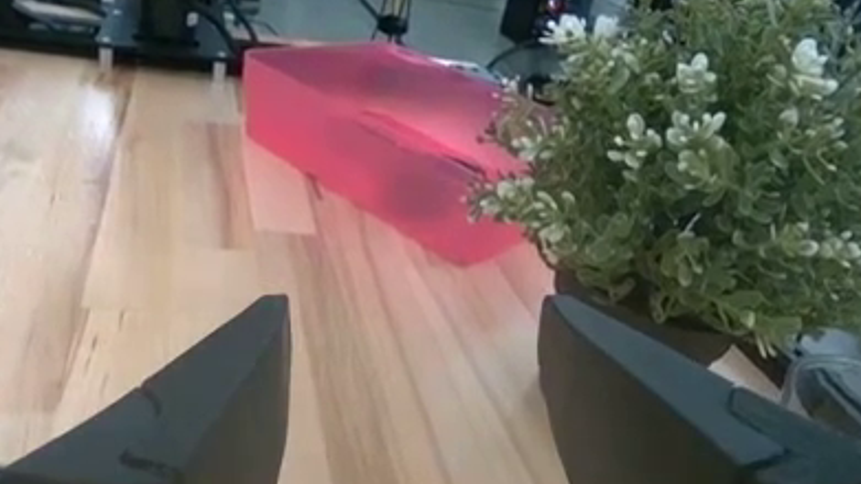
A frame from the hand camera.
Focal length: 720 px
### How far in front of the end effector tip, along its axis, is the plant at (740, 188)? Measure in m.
0.124

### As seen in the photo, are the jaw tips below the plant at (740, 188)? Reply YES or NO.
YES

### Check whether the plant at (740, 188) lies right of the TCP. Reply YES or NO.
YES

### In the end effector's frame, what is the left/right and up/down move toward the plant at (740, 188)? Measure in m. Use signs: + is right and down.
[0.116, 0.021]

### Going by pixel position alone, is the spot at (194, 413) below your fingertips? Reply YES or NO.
YES

